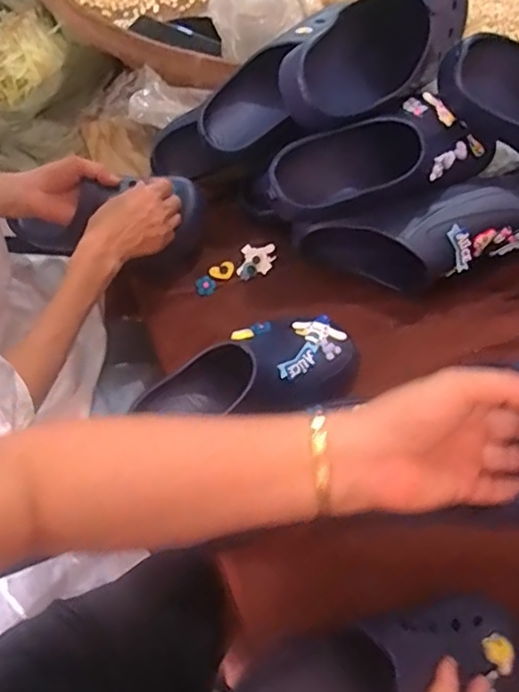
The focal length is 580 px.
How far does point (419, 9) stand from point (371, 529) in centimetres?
51.5

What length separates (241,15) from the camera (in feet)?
2.681

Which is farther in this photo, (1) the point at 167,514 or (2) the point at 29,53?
(2) the point at 29,53

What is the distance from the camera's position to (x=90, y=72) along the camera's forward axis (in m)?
1.566

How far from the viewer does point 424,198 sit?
67.6 centimetres

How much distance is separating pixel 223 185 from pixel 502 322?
1.387 ft

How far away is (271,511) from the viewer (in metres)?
0.331

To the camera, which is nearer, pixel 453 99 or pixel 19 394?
pixel 19 394

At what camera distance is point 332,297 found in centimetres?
75.5

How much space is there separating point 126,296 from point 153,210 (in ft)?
0.789

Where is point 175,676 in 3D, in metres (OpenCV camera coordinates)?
(-0.096, 0.375, 0.644)

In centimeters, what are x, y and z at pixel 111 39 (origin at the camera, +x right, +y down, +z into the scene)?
(-23.2, -47.9, 90.8)

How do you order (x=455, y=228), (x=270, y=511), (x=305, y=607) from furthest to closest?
(x=455, y=228) → (x=305, y=607) → (x=270, y=511)

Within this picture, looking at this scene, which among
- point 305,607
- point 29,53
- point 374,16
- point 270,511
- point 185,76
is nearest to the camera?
point 270,511

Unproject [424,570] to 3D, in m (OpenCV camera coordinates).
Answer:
(0.145, 0.197, 0.509)

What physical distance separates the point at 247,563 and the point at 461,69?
55.9cm

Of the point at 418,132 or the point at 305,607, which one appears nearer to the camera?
the point at 305,607

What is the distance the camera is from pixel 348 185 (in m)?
0.655

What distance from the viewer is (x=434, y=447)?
32.5 cm

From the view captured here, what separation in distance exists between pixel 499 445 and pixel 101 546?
255 mm

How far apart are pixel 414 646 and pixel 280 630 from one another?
116mm

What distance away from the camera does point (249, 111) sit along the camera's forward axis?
70.3 centimetres

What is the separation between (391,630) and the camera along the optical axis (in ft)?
1.557
